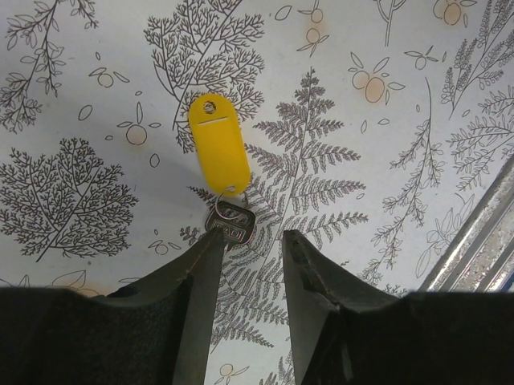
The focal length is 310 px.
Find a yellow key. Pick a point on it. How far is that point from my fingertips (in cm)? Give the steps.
Where the fingertips would meet: at (251, 235), depth ≈ 14.9 cm
Yellow key: at (213, 116), depth ≈ 14.4 cm
Ahead = object depth - fingertip depth = 14.4 - 14.9 = -0.5 cm
Right of the fingertips ≈ -1.7 cm
Down from the fingertips ≈ -5.6 cm
Straight-line distance = √(ahead² + right² + down²) = √((-0.5)² + (-1.7)² + (-5.6)²) = 5.9 cm
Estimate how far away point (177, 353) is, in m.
0.069
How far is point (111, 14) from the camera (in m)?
0.127
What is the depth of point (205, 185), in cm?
15.5
